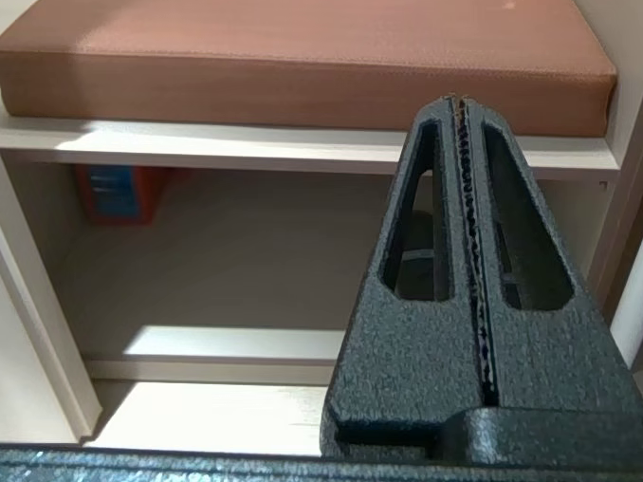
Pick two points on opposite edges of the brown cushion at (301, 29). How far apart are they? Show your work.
Real size ≈ 67.6 cm
Edges: (18, 19), (596, 40)
Size in pixels = sqrt((596 - 18)^2 + (40 - 19)^2) = 578 px
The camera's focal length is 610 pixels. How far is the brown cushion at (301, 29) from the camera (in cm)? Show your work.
Distance = focal length * real size / size in pixels = 610 * 67.6 / 578 = 71.3 cm
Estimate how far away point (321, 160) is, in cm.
66.8
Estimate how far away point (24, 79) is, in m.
0.668
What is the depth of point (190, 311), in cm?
92.6
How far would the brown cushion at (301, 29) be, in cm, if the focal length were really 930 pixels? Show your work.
Distance = focal length * real size / size in pixels = 930 * 67.6 / 578 = 108.8 cm
